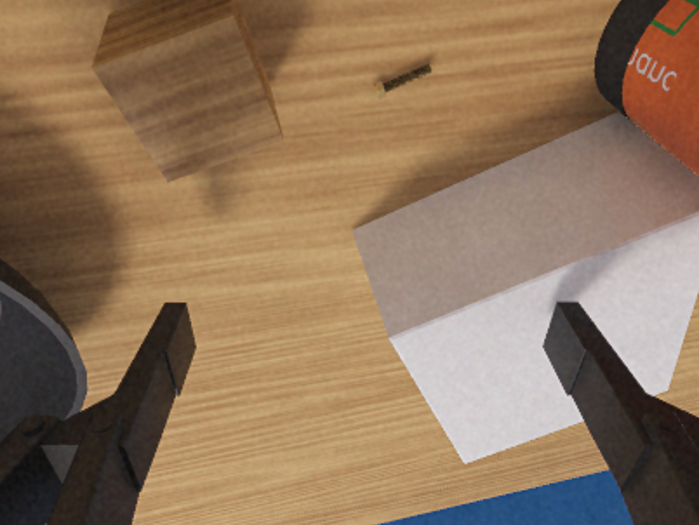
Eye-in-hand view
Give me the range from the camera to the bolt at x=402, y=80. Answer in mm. approx. 142 millimeters
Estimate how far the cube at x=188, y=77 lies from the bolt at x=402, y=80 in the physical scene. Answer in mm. approx. 66 millimeters
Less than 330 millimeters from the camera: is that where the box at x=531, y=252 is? yes
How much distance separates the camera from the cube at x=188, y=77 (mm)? approx. 101 millimeters
